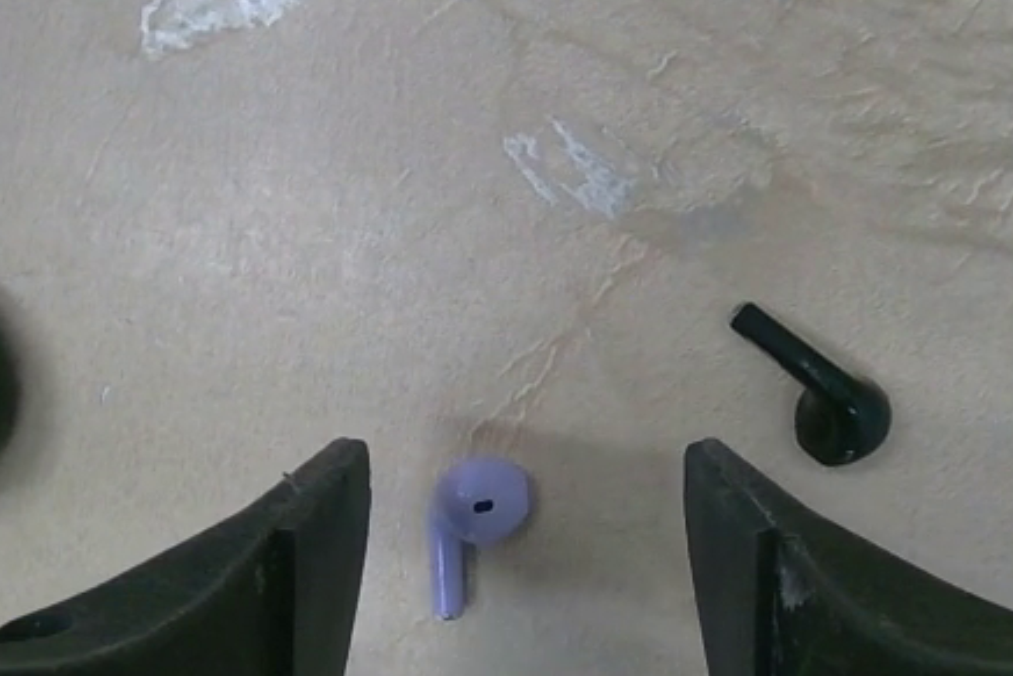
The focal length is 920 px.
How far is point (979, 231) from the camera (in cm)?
15.6
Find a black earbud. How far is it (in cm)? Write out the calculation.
Position in the image: (839, 410)
Opposite edges: (736, 314), (873, 450)
Apparent size = sqrt((873 - 736)**2 + (450 - 314)**2) = 193 px
Physical size ~ 3.2 cm
Distance from the camera = focal length * physical size / apparent size = 920 * 3.2 / 193 = 15.3 cm
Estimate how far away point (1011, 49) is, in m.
0.152
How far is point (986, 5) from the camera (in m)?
0.152
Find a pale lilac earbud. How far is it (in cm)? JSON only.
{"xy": [479, 502], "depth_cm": 16.3}
